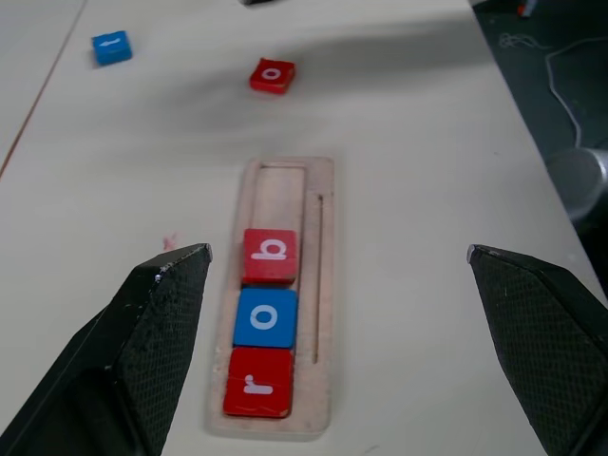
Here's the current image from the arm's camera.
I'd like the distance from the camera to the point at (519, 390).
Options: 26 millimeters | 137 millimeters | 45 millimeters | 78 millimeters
78 millimeters
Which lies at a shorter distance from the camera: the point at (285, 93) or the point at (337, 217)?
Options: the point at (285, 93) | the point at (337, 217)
the point at (337, 217)
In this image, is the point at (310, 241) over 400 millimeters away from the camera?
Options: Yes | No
No
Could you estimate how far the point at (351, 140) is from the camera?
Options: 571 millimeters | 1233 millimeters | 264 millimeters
264 millimeters
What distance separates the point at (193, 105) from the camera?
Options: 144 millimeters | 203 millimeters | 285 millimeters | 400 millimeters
285 millimeters
